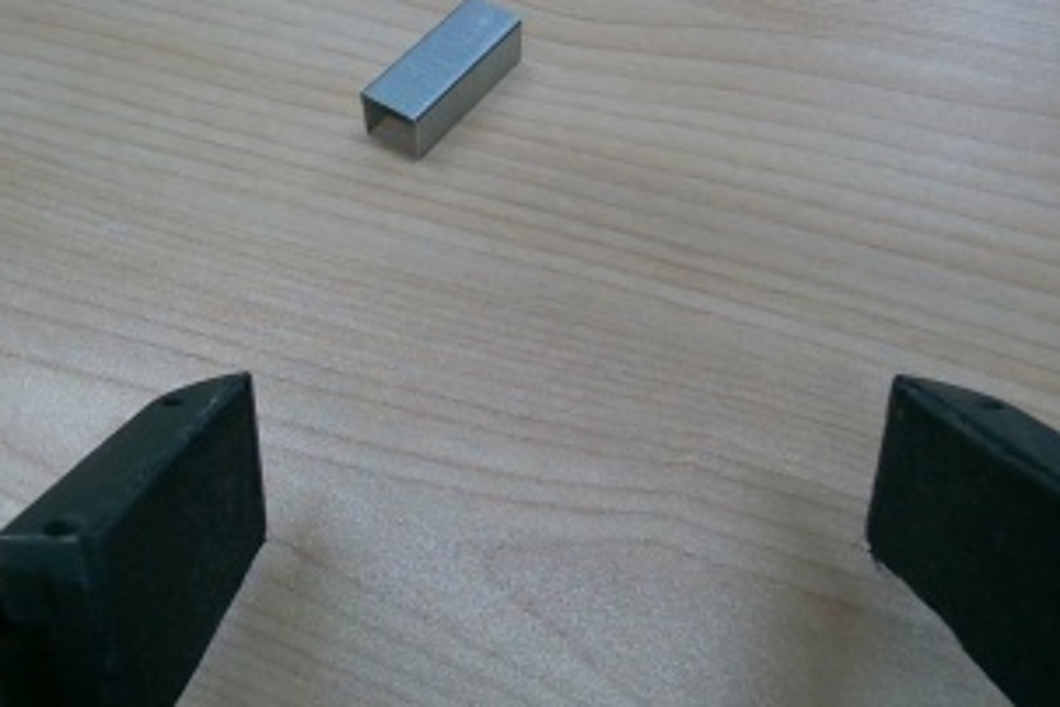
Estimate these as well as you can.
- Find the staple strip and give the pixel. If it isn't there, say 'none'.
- (442,78)
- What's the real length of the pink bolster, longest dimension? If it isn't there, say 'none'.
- none
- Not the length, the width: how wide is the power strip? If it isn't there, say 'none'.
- none
